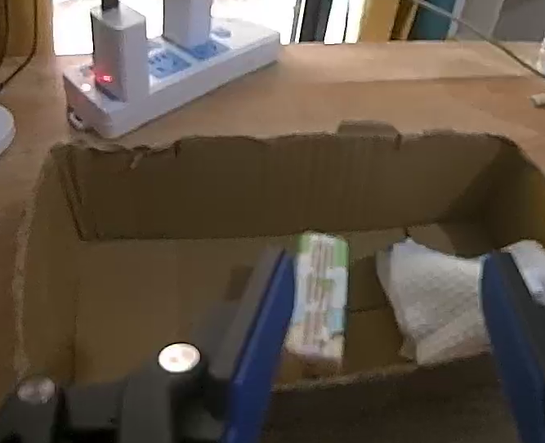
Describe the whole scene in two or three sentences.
An open cardboard box sits on a wooden surface, holding a small green-and-white packet and a crumpled white cloth or tissue. Two blue gripper fingers reach in from the bottom of the view. Behind the box is a white power strip with plugs in it.
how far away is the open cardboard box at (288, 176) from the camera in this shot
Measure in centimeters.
about 26.6 centimeters
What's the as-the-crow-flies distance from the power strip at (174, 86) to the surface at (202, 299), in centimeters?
about 17.8 centimeters
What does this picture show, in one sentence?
It shows a gripper's blue fingers over an open cardboard box with a small packet and a crumpled white item inside.
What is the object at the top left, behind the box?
It is a white power strip with plugs in it.
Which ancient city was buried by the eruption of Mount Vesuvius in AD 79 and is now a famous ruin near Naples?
Pompeii
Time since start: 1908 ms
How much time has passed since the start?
1908 ms
